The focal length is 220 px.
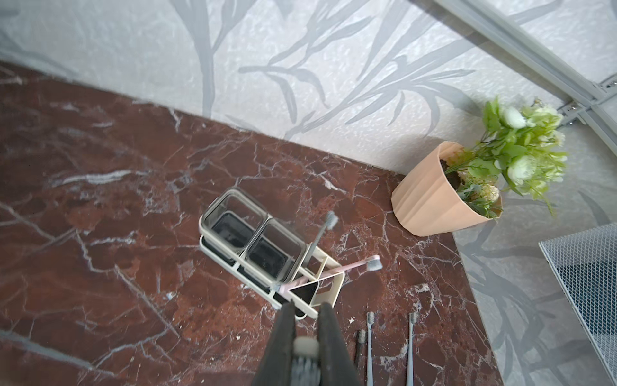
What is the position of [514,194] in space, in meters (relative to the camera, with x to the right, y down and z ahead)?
(0.596, 0.006, 0.619)

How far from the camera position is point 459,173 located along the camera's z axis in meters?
0.562

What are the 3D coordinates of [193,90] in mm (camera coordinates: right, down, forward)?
(-250, -209, 476)

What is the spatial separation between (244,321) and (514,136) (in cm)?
61.1

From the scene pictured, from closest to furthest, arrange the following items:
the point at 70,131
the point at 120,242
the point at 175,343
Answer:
the point at 175,343
the point at 120,242
the point at 70,131

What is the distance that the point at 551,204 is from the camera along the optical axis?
21.49 inches

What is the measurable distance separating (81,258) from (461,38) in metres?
0.729

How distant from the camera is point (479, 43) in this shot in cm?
41.8

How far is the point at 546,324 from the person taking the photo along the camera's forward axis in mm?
518

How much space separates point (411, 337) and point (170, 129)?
2.175 ft

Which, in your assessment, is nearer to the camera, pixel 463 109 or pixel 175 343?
pixel 175 343

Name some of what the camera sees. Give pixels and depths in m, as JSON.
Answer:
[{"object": "cream toothbrush holder", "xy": [334, 287], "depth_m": 0.344}]

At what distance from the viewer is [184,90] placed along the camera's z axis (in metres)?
0.475

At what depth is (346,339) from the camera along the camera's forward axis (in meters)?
0.414

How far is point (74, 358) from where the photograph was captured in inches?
10.70

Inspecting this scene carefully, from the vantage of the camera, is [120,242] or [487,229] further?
[487,229]

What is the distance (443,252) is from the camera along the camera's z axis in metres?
0.629

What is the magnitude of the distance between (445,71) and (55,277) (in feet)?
2.473
